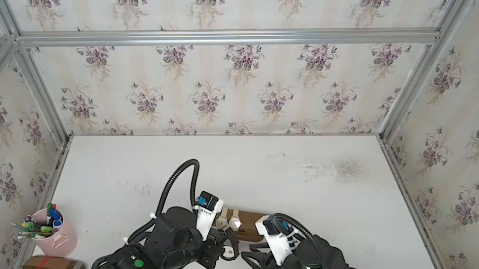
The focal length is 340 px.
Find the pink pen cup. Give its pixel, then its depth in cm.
(55, 237), 84.7 cm
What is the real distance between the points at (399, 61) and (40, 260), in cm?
117.8
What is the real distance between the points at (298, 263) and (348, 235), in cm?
41.1
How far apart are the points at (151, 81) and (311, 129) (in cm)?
59.7
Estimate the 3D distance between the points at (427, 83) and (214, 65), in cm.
66.3
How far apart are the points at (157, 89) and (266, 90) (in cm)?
36.2
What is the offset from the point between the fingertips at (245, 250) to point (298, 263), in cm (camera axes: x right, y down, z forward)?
9.1, 0.0, -10.0
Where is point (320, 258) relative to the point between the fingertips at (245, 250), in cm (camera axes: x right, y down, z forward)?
10.3, -3.3, -19.1
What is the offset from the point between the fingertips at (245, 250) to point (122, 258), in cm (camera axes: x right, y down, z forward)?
-21.7, -2.7, -16.6
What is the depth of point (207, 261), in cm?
67.5
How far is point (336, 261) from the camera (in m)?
0.53
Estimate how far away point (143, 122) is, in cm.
120.8
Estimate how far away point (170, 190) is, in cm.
56.2
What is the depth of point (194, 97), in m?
1.15
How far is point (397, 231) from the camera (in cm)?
98.5
